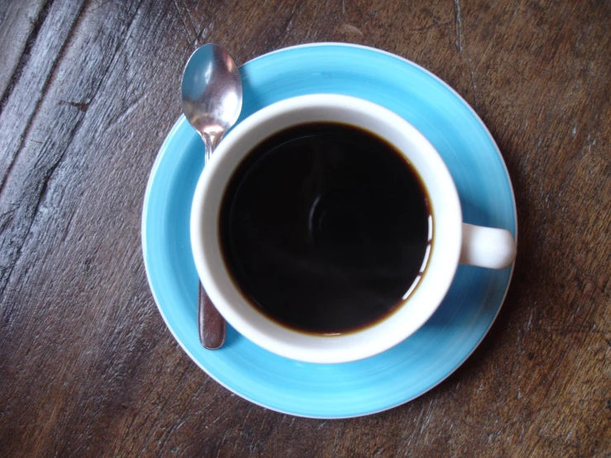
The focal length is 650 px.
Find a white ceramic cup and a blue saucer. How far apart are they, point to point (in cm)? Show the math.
White ceramic cup: pixel (439, 255), depth ≈ 23.9 cm
Blue saucer: pixel (413, 351), depth ≈ 26.8 cm
Offset in the image plane ≈ 4.1 cm
Depth offset = 26.8 − 23.9 = 2.9 cm
Straight-line distance = √(offset in the image plane² + depth offset²) = √(4.1² + 2.9²) = 5.0 cm
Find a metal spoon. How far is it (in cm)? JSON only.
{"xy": [210, 122], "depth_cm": 26.7}
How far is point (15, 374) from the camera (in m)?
0.301
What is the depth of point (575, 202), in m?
0.290
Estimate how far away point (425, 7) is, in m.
0.289
